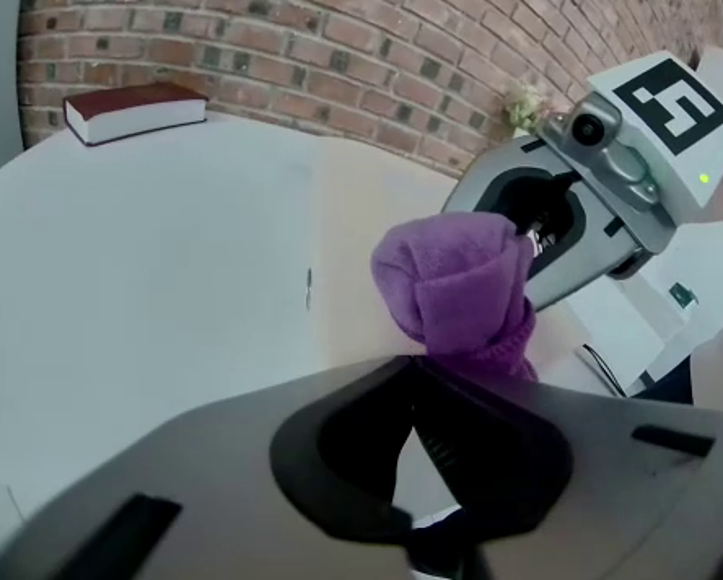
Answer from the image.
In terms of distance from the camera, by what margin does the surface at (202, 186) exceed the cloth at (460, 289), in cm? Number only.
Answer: 16.9
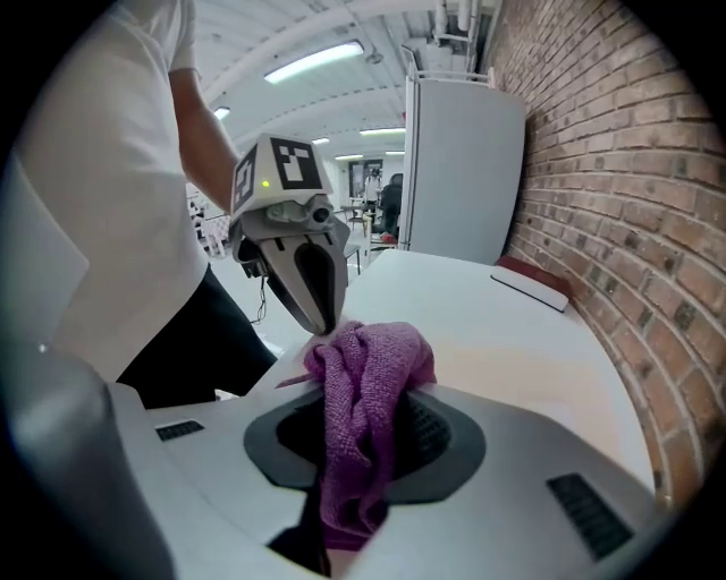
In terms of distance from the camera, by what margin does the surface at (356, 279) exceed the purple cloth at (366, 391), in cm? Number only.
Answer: 33.5
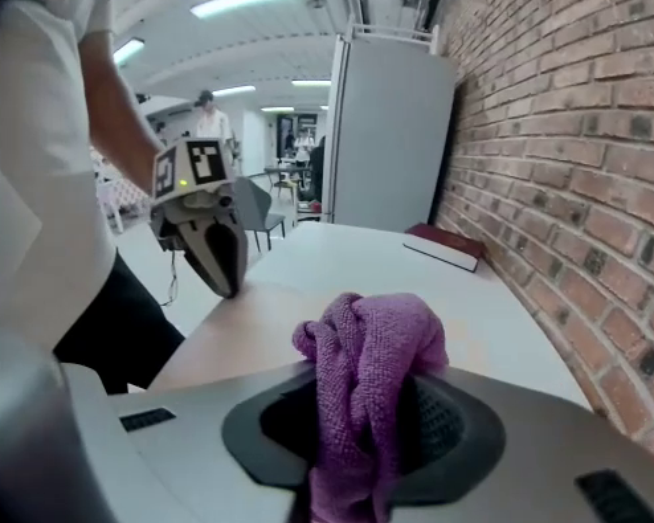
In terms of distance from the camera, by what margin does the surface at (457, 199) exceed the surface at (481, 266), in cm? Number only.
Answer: 26.7
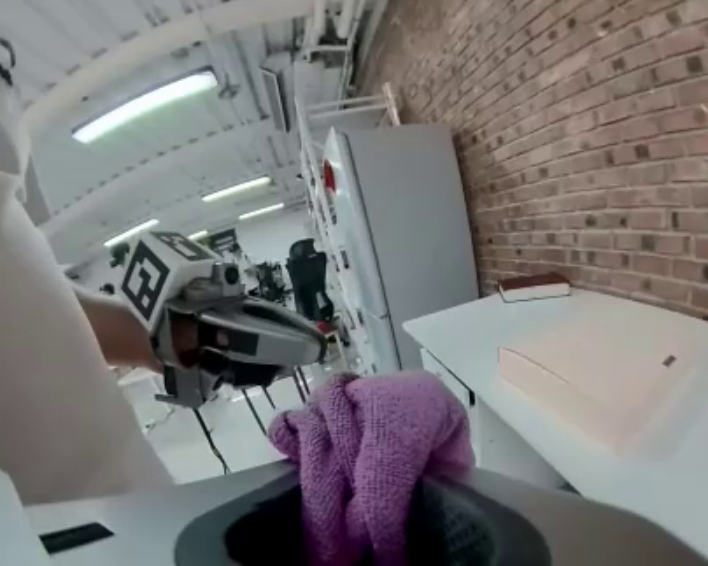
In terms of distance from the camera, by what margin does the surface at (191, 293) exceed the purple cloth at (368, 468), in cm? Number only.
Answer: 13.9
